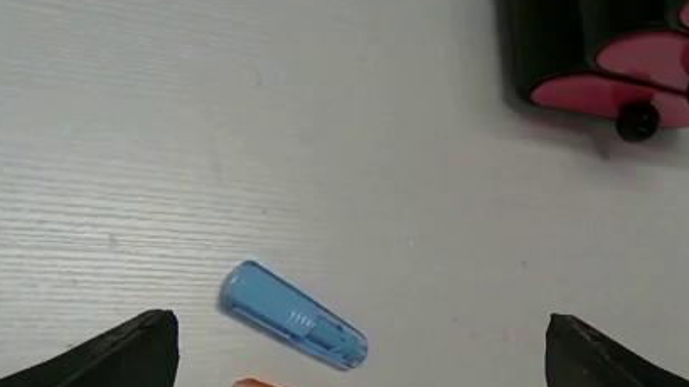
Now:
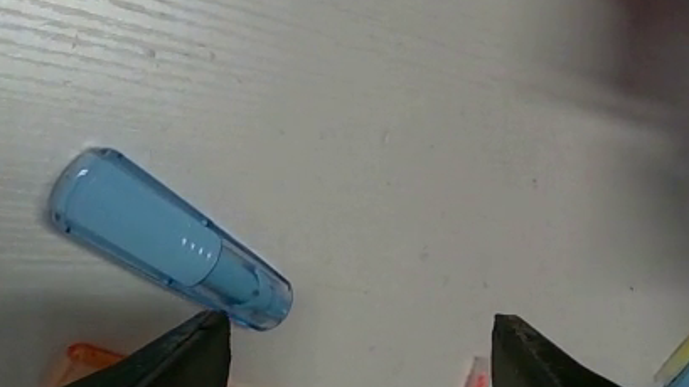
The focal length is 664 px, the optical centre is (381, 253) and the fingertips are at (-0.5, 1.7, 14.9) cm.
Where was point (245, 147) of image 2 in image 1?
[324, 257]
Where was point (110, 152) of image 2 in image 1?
[251, 262]
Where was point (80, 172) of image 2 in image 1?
[236, 274]
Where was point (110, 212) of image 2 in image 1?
[254, 293]
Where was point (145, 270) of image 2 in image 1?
[275, 329]
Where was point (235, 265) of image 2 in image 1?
[327, 324]
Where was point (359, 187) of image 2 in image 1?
[400, 275]
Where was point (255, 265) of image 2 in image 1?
[341, 324]
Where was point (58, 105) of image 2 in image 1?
[222, 244]
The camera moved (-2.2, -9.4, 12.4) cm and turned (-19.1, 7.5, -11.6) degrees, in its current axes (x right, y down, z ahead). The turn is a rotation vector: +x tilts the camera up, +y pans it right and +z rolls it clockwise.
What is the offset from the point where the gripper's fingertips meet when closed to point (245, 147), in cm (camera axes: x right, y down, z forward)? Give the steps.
In image 1: (324, 257)
Lens distortion: small
Without the rotation = (324, 257) rotated by (19.1, -7.5, 11.6) degrees = (253, 4)
Disparity in y = 4 - 147 = -143 px
Pixels from centre = 4 - 253 = -249 px
Depth = (focal length * move down - pixels from centre * move ahead) / disparity = (664 * (-9.4) - (-249) * 12.4) / (-143) = (-6241.6 - (-3087.6)) / (-143) = -3154 / (-143) = 22.1 cm
Right of the camera = (x - centre x) * depth / focal length = (245 - 381) * 22.1 / 664 = -4.5 cm
Down from the camera = (y - centre y) * depth / focal length = (147 - 253) * 22.1 / 664 = -3.5 cm
From the fingertips = (right, down, depth) - fingertips = (-4.5, -3.5, 22.1) - (-0.5, 1.7, 14.9) = (-4.0, -5.2, 7.2) cm
Would the fingertips close on that exact spot? no
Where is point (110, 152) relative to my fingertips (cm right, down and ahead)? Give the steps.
In image 1: (251, 262)
Lens distortion: small
Without the rotation = (251, 262) rotated by (19.1, -7.5, 11.6) degrees = (171, -9)
Disparity in y = -9 - 152 = -161 px
Pixels from centre = -9 - 253 = -262 px
Depth = (focal length * move down - pixels from centre * move ahead) / disparity = (664 * (-9.4) - (-262) * 12.4) / (-161) = (-6241.6 - (-3248.8)) / (-161) = -2992.8 / (-161) = 18.6 cm
Right of the camera = (x - centre x) * depth / focal length = (110 - 381) * 18.6 / 664 = -7.6 cm
Down from the camera = (y - centre y) * depth / focal length = (152 - 253) * 18.6 / 664 = -2.8 cm
From the fingertips = (right, down, depth) - fingertips = (-7.6, -2.8, 18.6) - (-0.5, 1.7, 14.9) = (-7.1, -4.5, 3.7) cm
Would the fingertips close on that exact spot? no
